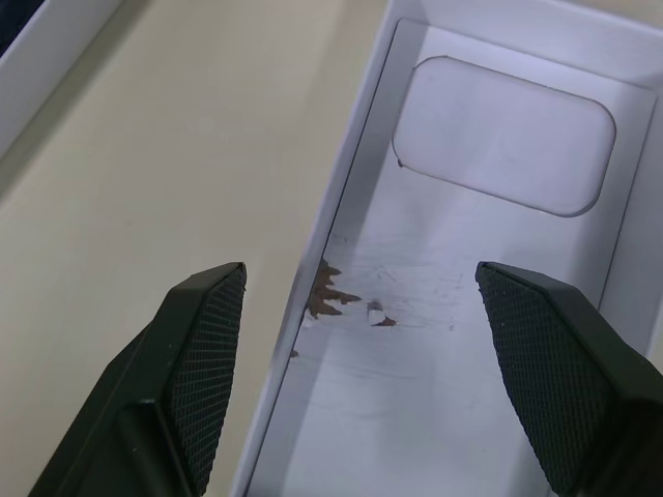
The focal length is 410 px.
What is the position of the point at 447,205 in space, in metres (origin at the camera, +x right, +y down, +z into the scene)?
(0.043, -0.015, 0.149)

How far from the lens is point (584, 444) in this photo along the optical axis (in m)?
0.06

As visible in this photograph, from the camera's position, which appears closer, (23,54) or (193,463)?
(193,463)

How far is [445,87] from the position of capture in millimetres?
155

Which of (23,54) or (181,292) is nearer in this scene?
(181,292)

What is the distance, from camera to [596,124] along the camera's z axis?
154 mm

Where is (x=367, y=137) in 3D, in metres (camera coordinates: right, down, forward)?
(0.015, -0.041, 0.153)

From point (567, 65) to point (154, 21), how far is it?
0.16 meters

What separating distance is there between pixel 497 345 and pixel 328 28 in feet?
0.43

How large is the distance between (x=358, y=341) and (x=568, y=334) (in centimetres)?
8.4

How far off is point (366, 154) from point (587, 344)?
0.10 metres

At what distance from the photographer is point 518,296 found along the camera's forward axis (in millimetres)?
83

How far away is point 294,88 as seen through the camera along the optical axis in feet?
0.51

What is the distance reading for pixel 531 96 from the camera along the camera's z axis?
155 millimetres

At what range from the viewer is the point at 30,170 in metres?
0.15

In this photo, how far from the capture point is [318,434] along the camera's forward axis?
0.457ft

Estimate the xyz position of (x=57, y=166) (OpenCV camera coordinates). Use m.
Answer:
(-0.101, -0.031, 0.152)

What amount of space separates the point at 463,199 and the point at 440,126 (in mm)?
29

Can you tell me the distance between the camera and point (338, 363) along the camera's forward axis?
142 mm

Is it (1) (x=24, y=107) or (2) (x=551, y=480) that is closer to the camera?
(2) (x=551, y=480)

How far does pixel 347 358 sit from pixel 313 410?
21 millimetres
